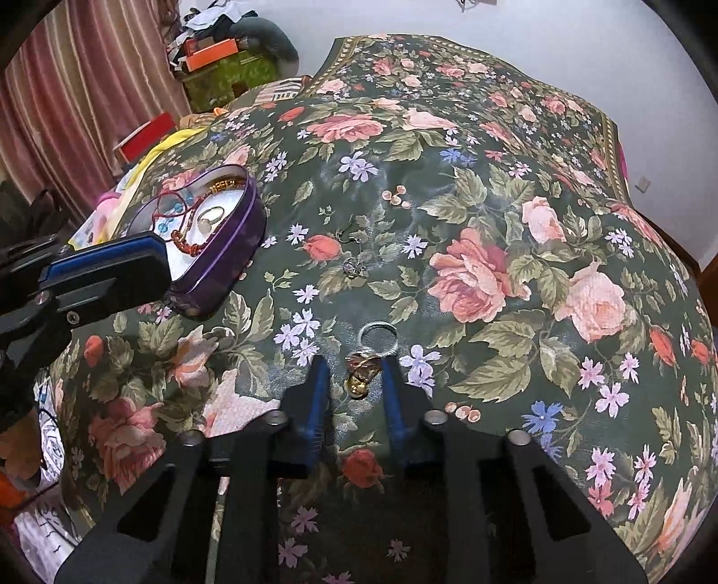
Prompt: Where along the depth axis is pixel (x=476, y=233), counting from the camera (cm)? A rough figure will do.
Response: Somewhere near 15 cm.

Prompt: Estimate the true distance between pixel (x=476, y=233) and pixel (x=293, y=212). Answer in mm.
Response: I get 117 mm.

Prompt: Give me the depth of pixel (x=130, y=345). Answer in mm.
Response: Pixel (x=130, y=345) sits about 134 mm away.

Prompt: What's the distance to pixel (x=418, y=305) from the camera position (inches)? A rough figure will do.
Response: I'd estimate 5 in.

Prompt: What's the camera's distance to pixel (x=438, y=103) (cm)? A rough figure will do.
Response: Somewhere near 29 cm.

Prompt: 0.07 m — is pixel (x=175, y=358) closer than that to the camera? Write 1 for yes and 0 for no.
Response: 0

